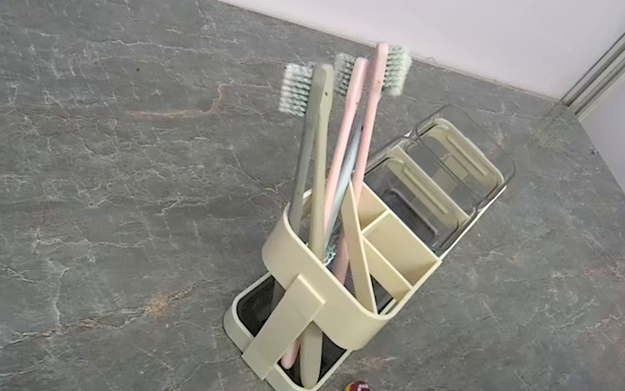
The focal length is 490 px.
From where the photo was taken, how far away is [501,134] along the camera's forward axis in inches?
26.95

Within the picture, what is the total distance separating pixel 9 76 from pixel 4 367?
0.224 meters

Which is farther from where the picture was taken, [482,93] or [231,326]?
[482,93]

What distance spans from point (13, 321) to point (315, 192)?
0.190 m

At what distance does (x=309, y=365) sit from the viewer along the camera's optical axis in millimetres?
299

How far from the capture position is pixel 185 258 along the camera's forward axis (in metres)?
0.352

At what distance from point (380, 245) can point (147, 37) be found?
1.035 ft

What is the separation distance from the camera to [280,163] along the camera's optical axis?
45.9 cm

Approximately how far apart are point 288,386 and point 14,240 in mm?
195

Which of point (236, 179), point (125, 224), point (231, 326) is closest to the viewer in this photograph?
point (231, 326)

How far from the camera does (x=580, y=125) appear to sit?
2.708 ft

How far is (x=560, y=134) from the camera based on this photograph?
0.768 meters

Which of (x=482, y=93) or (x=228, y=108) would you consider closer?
(x=228, y=108)

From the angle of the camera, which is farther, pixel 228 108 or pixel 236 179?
pixel 228 108

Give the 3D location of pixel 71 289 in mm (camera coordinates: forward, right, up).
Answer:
(300, -153, -57)

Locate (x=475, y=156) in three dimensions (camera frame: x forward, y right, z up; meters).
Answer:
(0.418, 0.132, 0.027)

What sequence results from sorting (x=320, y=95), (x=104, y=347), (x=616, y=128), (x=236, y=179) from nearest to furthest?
(x=320, y=95), (x=104, y=347), (x=236, y=179), (x=616, y=128)

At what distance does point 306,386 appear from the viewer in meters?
0.306

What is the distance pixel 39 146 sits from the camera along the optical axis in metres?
0.357

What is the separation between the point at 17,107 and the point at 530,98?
2.288 ft

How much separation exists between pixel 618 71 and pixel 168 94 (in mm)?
732

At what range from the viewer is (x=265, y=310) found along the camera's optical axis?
0.336m

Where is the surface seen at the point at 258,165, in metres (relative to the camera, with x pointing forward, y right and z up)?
(0.444, -0.049, 0.022)
